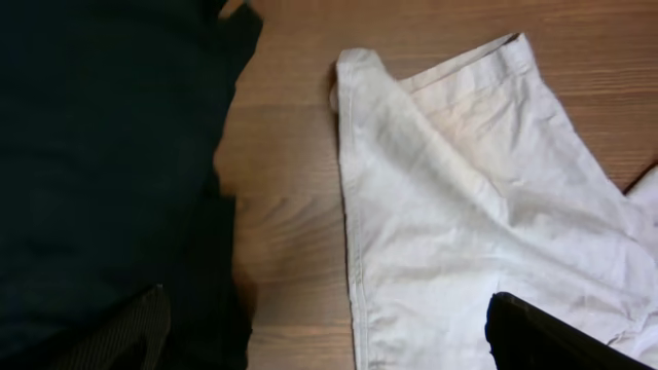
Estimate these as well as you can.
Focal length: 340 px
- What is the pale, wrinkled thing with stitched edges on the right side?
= It is a piece of white fabric, possibly a garment, with stitched hems.
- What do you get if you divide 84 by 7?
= Dividing 84 by 7 gives 12.
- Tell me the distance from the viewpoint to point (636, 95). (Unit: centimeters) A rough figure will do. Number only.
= 34
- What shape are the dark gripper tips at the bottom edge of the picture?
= Tapered with rounded ends
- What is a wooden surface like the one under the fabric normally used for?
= A flat wooden surface like this is normally used as a tabletop or floor that things can rest on.
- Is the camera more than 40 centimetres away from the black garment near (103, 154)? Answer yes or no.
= No.
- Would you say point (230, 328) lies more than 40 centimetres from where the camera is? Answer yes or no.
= No.
